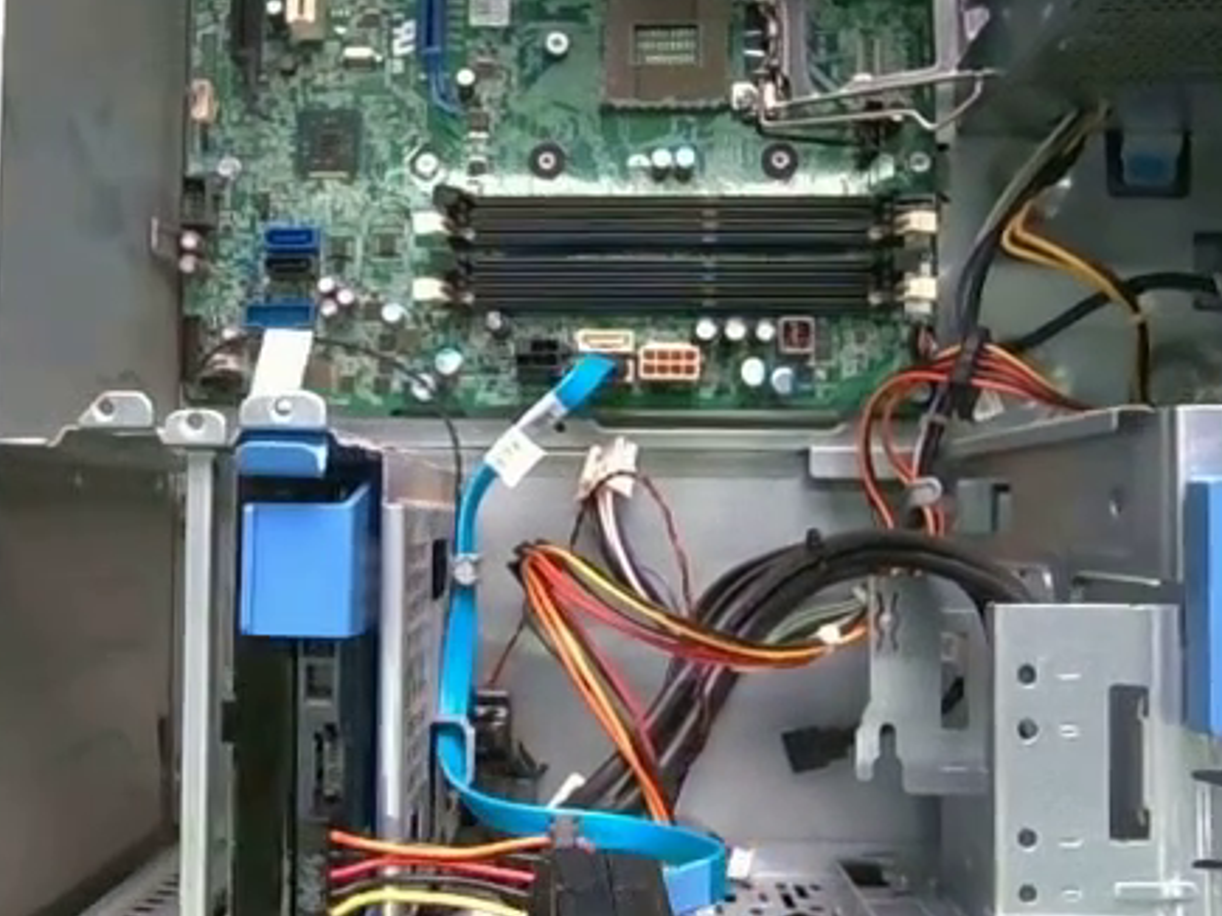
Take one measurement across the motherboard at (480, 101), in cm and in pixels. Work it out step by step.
Physical size ≈ 24.0 cm
Edge pixels: (189, 101), (945, 101)
Apparent size = 945 - 189 = 756 px
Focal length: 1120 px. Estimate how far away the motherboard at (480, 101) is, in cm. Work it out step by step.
Depth = focal length · physical size / apparent size = 1120 · 24.0 / 756 = 35.6 cm
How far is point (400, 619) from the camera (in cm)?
22.7
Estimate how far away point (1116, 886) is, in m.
0.20
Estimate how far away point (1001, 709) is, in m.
0.20
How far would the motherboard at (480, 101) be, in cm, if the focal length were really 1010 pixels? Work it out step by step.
Depth = focal length · physical size / apparent size = 1010 · 24.0 / 756 = 32.1 cm
